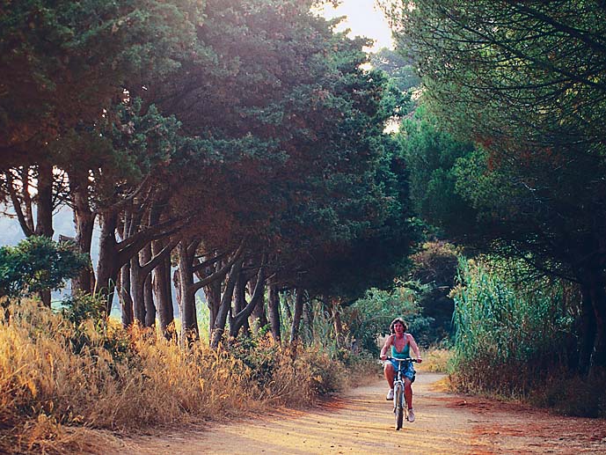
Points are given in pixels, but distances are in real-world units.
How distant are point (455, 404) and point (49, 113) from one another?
1516 cm

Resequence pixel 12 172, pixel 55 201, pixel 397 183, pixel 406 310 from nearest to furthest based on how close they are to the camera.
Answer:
1. pixel 12 172
2. pixel 55 201
3. pixel 397 183
4. pixel 406 310

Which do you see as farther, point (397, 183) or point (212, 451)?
point (397, 183)

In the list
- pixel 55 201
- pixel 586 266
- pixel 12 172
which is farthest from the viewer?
pixel 586 266

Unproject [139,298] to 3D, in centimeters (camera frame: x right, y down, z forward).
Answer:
(-399, 174, 2066)

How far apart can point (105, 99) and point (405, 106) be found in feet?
72.3

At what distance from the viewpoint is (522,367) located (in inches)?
897

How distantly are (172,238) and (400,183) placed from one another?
10.7m

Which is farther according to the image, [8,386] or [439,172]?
[439,172]

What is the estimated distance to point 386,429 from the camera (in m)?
13.9

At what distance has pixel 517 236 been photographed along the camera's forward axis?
69.0 ft

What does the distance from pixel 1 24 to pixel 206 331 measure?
26.2 meters

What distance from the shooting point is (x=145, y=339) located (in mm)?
14611

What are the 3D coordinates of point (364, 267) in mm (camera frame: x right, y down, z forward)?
(2085, 1341, 28846)

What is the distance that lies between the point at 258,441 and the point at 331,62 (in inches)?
385

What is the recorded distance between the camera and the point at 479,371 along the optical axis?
80.7 feet

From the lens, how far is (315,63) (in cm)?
1734

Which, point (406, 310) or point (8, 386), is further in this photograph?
point (406, 310)

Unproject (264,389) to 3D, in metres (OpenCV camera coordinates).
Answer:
(-0.79, 3.32, 17.42)

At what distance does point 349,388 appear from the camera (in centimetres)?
2967

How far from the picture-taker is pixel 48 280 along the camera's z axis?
12433mm

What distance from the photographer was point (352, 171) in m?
20.2

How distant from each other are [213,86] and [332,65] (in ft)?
11.7
